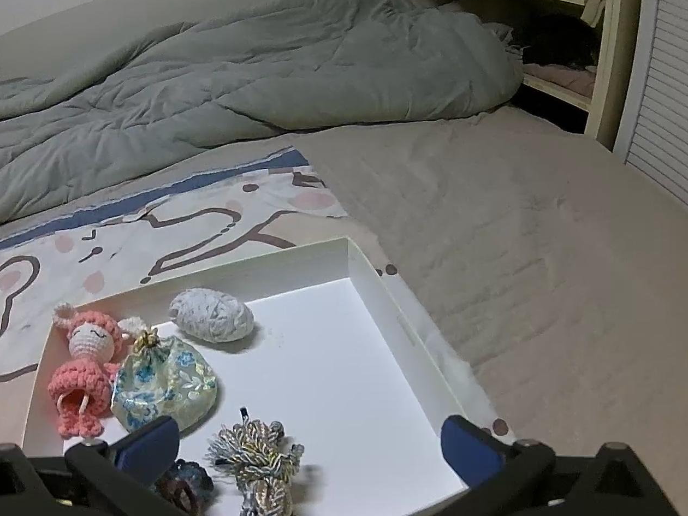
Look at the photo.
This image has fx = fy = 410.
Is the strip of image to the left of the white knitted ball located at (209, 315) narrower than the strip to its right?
Yes.

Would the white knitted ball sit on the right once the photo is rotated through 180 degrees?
Yes.

